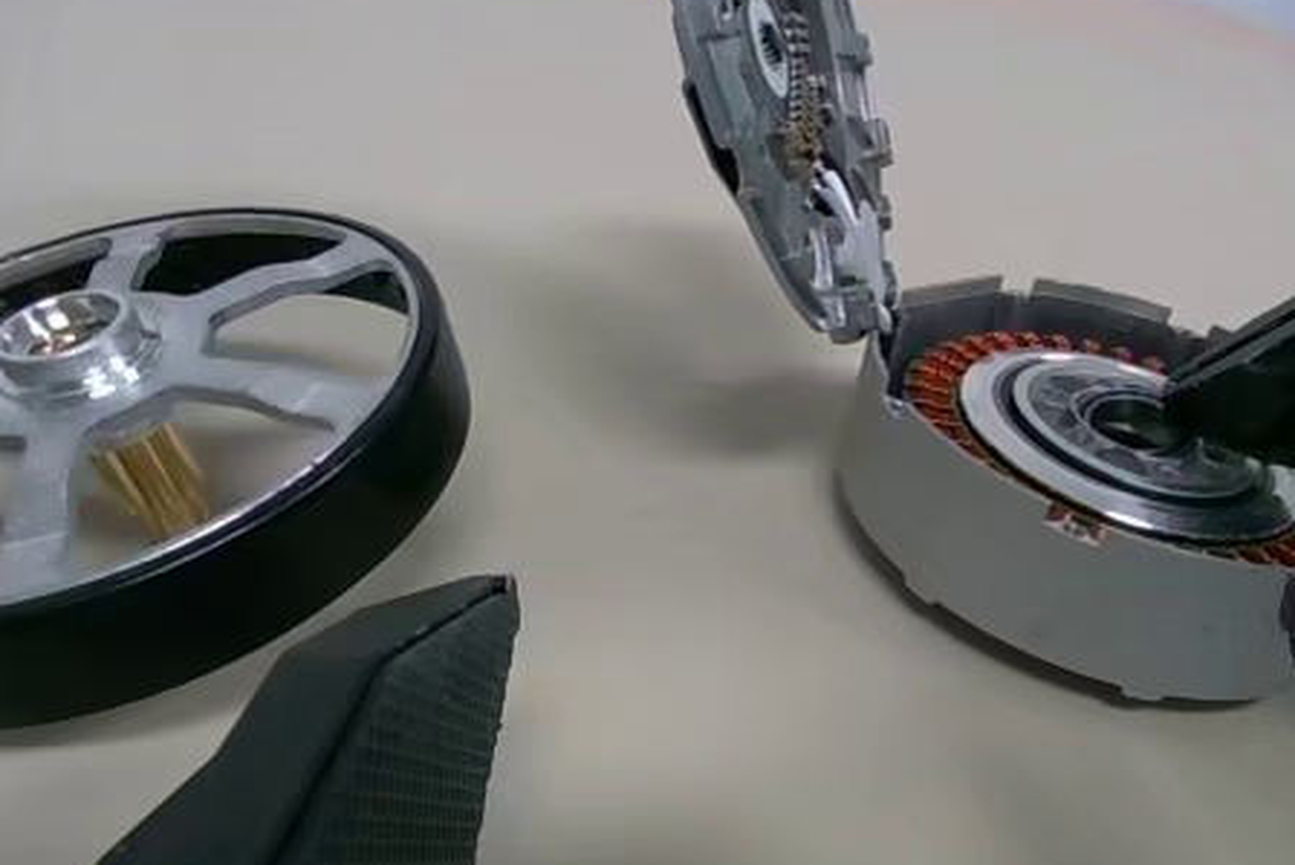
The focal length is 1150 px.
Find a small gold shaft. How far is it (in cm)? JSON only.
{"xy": [157, 478], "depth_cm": 14.3}
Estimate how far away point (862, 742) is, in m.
0.156
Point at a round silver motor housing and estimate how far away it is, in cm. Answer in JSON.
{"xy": [1151, 617], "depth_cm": 16.0}
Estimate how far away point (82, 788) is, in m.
0.125
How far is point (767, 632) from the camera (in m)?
0.170
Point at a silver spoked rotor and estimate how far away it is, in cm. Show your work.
Pixel: (1076, 420)
Edges: (972, 367), (1290, 526)
Span in the image = √((1290 − 972)² + (526 − 367)²) = 356 px
Physical span ≈ 5.7 cm
Distance from the camera = focal length × physical span / span in the image = 1150 × 5.7 / 356 = 18.4 cm
